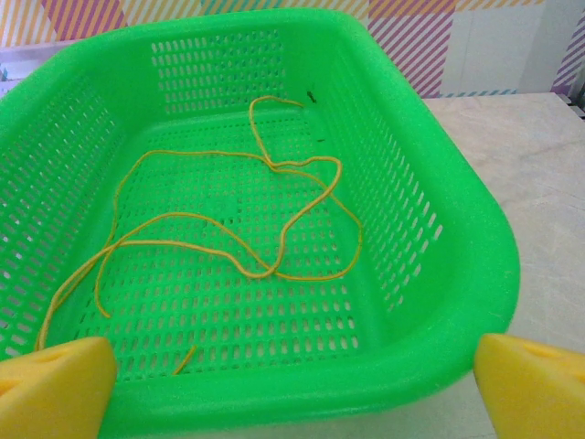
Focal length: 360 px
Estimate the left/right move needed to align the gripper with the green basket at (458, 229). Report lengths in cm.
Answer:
Right 6.1 cm.
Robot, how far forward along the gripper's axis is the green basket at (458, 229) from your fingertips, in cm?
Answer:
4.9 cm.
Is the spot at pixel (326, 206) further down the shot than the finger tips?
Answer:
No.
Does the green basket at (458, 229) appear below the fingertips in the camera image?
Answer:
No.
